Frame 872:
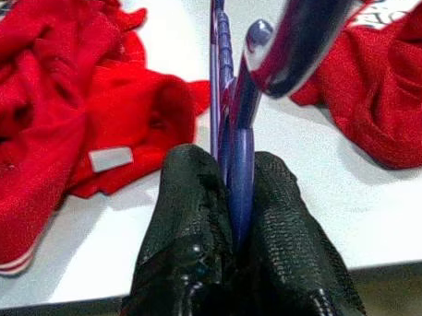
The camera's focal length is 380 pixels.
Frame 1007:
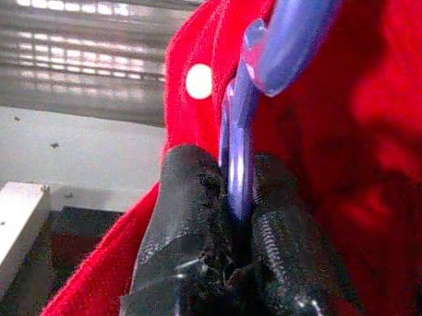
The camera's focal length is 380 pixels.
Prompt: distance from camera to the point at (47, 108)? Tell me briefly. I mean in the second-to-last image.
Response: Close to 26.5 cm.

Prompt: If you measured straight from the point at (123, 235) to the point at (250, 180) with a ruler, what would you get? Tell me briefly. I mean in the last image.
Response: Somewhere around 3.8 cm.

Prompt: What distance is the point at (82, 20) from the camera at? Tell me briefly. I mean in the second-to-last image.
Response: About 37.3 cm from the camera.

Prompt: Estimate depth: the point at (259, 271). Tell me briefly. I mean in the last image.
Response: About 6.2 cm from the camera.

